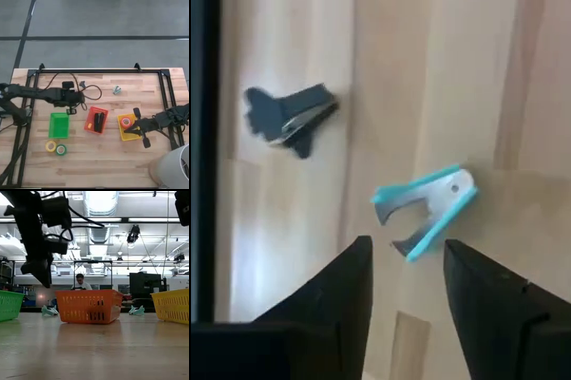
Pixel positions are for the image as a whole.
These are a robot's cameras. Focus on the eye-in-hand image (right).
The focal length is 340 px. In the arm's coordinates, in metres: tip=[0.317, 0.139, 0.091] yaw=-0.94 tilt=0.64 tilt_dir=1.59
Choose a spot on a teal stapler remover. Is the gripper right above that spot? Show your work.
Teal stapler remover: pixel (425, 210)
Going straight down, the gripper lands at: (482, 228)
Error right in the image ~ -0.032 m
Error up in the image ~ 0.010 m
Image right, in the arm's axes = (cos(yaw), sin(yaw)) = (cos(-0.94), sin(-0.94)) = (0.590, -0.808)
Image up, in the arm's axes = (-sin(yaw), cos(yaw)) = (0.808, 0.590)
Move = error right * image right + error up * image up = -0.032 * (0.590, -0.808) + 0.010 * (0.808, 0.590) = (-0.011, 0.032) m
Target = tip + move = (0.317, 0.139) + (-0.011, 0.032) = (0.306, 0.171) m
Distance to move = sqrt((-0.011)**2 + 0.032**2) = 0.034 m
Lined up (within 0.02 m)? 0.034 >= 0.02, so no
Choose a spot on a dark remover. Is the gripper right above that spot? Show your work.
Dark remover: pixel (290, 110)
Going straight down, the gripper lands at: (482, 228)
Error right in the image ~ -0.102 m
Error up in the image ~ 0.069 m
Image right, in the arm's axes = (cos(yaw), sin(yaw)) = (cos(-0.94), sin(-0.94)) = (0.590, -0.808)
Image up, in the arm's axes = (-sin(yaw), cos(yaw)) = (0.808, 0.590)
Move = error right * image right + error up * image up = -0.102 * (0.590, -0.808) + 0.069 * (0.808, 0.590) = (-0.004, 0.123) m
Target = tip + move = (0.317, 0.139) + (-0.004, 0.123) = (0.313, 0.262) m
Distance to move = sqrt((-0.004)**2 + 0.123**2) = 0.123 m
Lined up (within 0.02 m)? 0.123 >= 0.02, so no
